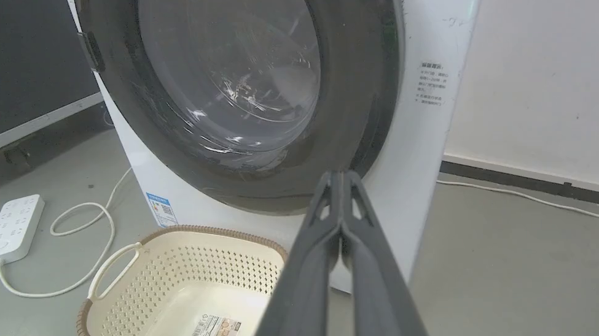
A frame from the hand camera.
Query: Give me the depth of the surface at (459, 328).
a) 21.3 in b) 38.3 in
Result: a) 21.3 in
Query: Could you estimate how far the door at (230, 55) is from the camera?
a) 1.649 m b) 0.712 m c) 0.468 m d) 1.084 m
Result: c) 0.468 m
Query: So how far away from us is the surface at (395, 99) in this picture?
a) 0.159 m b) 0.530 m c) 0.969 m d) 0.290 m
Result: d) 0.290 m
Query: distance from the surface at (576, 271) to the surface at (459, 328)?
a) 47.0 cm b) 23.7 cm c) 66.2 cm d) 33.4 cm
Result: d) 33.4 cm
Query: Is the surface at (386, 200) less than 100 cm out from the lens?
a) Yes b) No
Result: a) Yes
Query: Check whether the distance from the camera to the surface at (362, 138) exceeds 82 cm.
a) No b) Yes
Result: a) No
